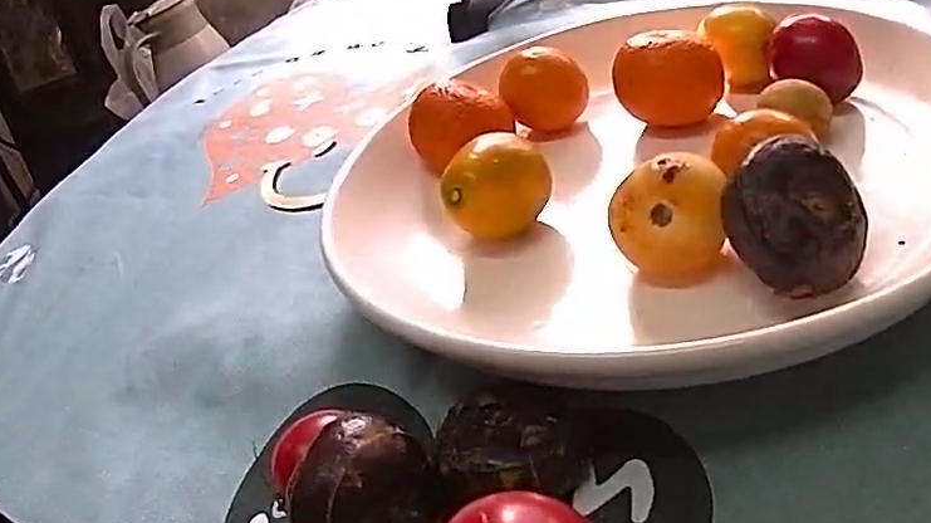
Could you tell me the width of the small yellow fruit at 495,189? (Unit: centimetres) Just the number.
3.7
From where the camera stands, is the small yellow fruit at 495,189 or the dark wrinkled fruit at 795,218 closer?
dark wrinkled fruit
